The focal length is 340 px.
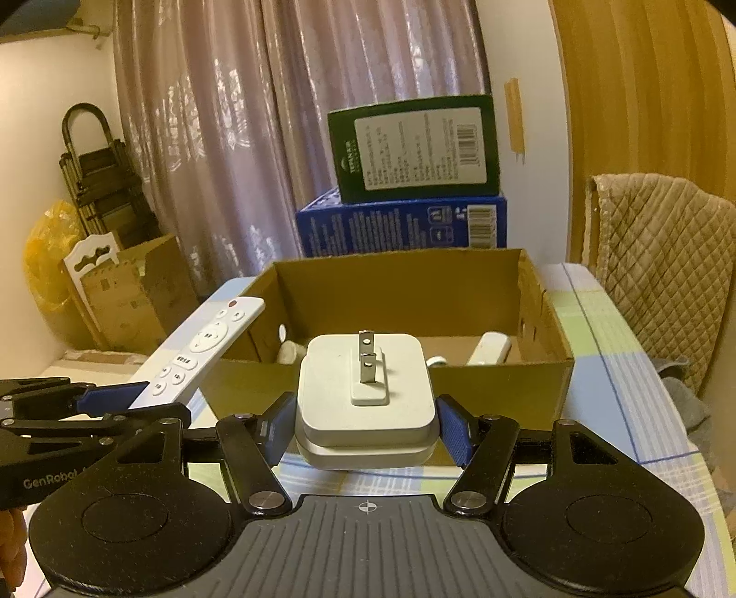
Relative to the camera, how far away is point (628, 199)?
1.507 feet

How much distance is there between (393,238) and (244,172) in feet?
4.34

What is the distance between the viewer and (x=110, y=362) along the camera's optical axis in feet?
3.57

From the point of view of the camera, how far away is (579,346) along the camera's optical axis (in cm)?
40.3

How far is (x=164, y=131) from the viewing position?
138.0cm

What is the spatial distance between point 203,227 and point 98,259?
612 millimetres

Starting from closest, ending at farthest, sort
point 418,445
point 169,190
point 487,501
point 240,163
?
point 487,501 < point 418,445 < point 240,163 < point 169,190

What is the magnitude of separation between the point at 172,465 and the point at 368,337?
0.292ft

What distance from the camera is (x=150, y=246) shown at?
1088 mm

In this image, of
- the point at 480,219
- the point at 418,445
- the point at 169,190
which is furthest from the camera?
the point at 169,190

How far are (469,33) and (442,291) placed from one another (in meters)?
1.23

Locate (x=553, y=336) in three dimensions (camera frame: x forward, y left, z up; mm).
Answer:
(251, -151, -15)

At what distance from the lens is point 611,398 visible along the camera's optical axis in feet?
1.04

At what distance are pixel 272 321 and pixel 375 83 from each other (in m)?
1.19

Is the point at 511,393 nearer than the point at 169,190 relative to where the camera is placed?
Yes

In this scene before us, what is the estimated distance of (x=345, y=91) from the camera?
121.7cm

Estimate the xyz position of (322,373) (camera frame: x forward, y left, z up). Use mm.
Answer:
(134, 18, -22)

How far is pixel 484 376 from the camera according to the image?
22.8cm

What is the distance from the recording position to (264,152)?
140.2 centimetres

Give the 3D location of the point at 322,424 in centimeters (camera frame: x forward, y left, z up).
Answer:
(11.5, 1.5, -3.7)

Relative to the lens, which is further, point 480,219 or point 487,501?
point 480,219

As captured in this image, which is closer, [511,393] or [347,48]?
[511,393]

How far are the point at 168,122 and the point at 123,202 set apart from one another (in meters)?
0.53
